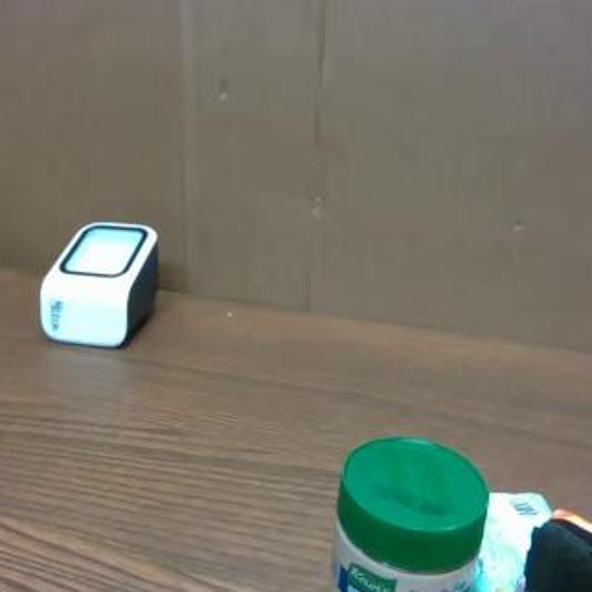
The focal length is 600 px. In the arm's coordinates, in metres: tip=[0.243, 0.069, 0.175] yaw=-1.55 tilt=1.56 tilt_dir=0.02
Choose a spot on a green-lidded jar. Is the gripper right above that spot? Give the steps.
Green-lidded jar: pixel (407, 548)
Where the gripper would land: below the picture
Gap right in the picture: about 0.067 m
Gap up in the picture: about 0.114 m
Picture right, in the arm's axes = (cos(yaw), sin(yaw)) = (cos(-1.55), sin(-1.55)) = (0.021, -1.000)
Picture up, in the arm's axes = (-sin(yaw), cos(yaw)) = (1.000, 0.021)
Move = gap right * picture right + gap up * picture up = 0.067 * (0.021, -1.000) + 0.114 * (1.000, 0.021) = (0.115, -0.065) m
Target = tip + move = (0.243, 0.069) + (0.115, -0.065) = (0.358, 0.004) m
Distance to move = sqrt(0.115^2 + (-0.065)^2) = 0.132 m
Lined up (within 0.02 m)? 0.132 >= 0.02, so no
